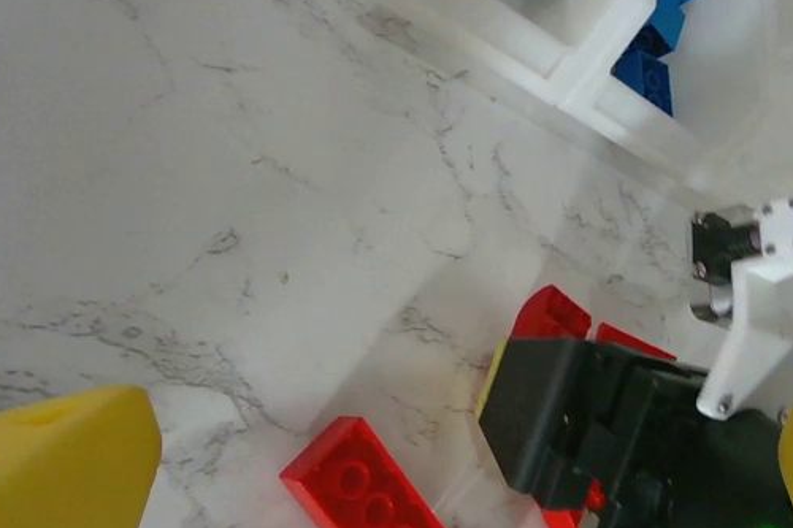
Query: How far left or right of the fingertips is the marble @ 237,208? Reply in plain English.
Result: I'd say 3.6 in to the left.
Query: Would the hand remain short of the marble @ 237,208 following a 2.8 in forward move along its axis? Write 1 for yes and 0 for no.
Result: 1
